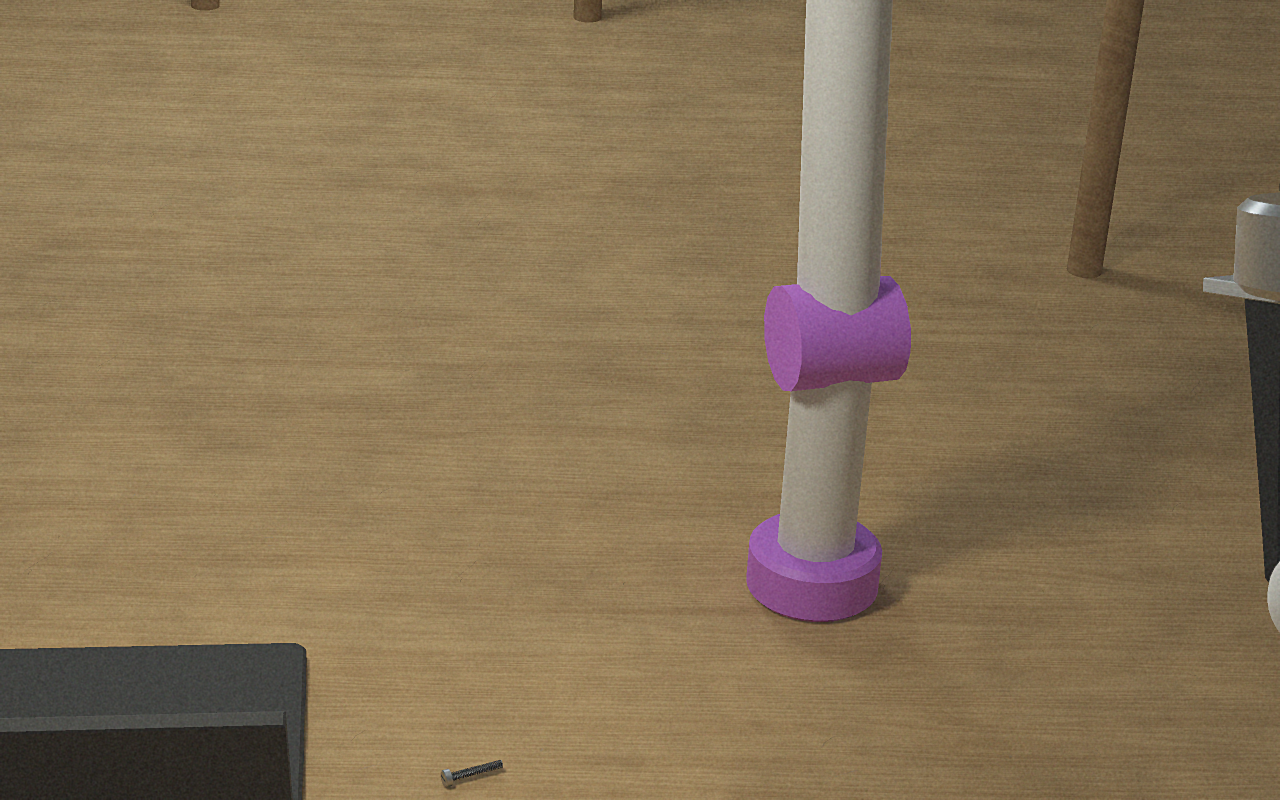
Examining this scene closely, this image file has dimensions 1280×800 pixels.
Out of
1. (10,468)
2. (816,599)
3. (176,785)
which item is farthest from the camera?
(10,468)

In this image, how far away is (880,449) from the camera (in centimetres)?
162.1

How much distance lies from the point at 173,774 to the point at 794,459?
1.573 ft

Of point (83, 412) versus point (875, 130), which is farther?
point (83, 412)

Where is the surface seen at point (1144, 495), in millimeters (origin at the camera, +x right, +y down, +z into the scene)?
(340, 64, 1583)

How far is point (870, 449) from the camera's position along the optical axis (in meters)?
1.621

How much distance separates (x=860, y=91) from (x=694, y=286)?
543 mm

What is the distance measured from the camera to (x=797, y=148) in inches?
82.14

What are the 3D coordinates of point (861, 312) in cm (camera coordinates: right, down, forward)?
(12.7, -5.0, 135.1)

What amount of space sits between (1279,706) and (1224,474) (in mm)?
270

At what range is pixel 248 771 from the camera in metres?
1.058

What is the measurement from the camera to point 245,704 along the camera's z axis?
131.2 cm

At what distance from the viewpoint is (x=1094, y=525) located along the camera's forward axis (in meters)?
1.546

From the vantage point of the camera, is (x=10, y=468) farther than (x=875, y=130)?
Yes

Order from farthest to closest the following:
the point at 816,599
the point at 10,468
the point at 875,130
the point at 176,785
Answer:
the point at 10,468 → the point at 816,599 → the point at 875,130 → the point at 176,785

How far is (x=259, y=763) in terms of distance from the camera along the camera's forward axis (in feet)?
3.450

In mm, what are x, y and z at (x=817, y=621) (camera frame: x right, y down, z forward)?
(108, 135, 1430)

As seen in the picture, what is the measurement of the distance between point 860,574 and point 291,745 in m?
0.362

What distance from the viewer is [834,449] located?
138.9 centimetres

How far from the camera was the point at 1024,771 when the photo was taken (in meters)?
1.311

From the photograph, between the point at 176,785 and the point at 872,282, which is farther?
the point at 872,282

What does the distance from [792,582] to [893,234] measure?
0.585 m

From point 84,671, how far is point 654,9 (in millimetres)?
1237
